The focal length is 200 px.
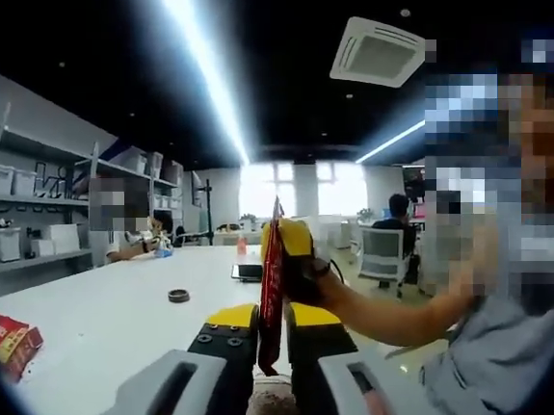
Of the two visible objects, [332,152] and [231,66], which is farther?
[332,152]

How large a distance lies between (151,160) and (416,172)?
170.62 inches

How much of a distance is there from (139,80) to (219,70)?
1028 millimetres

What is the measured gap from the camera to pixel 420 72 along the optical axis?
1611 millimetres

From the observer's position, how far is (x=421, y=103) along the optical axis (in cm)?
229.6

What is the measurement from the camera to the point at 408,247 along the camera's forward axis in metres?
1.803

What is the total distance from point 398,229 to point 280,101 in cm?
234.2

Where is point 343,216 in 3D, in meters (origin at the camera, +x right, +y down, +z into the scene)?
(1.771, 0.228, 5.231)

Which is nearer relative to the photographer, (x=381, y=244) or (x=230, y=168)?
(x=381, y=244)

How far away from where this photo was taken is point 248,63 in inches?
72.93

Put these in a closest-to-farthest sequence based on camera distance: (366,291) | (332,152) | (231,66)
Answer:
(231,66) → (366,291) → (332,152)

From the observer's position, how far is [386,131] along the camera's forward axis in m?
3.516

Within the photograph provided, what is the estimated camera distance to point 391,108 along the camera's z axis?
103.87 inches

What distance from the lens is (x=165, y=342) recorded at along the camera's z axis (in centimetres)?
34.0

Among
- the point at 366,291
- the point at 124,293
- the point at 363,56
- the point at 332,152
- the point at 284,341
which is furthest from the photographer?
the point at 332,152

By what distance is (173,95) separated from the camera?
2.210 m

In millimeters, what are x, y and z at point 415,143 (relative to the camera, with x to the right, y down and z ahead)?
(3374, -1568, 3941)

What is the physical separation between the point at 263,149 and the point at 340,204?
8.277 ft

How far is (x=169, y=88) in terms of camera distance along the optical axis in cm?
201.9

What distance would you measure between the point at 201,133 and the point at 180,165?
5.476ft

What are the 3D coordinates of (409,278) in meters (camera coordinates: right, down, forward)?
(1.864, 0.995, 2.280)

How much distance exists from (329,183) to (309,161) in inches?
32.22

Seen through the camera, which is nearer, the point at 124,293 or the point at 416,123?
the point at 124,293
